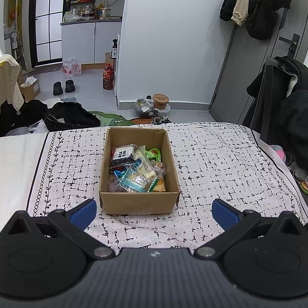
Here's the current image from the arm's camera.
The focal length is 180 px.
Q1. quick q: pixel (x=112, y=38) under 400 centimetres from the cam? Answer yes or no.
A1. yes

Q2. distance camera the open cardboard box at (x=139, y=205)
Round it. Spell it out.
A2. thirty-four centimetres

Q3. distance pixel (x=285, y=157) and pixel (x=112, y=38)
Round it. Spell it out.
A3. two hundred forty-one centimetres

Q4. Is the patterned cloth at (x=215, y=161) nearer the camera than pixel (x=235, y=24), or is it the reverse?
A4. the patterned cloth at (x=215, y=161)

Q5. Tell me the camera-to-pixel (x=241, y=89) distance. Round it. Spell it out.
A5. one hundred twenty-five centimetres

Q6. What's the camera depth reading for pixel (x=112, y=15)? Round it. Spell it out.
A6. one hundred eighty-nine centimetres

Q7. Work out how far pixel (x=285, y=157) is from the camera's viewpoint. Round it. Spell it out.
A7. fifty-nine centimetres

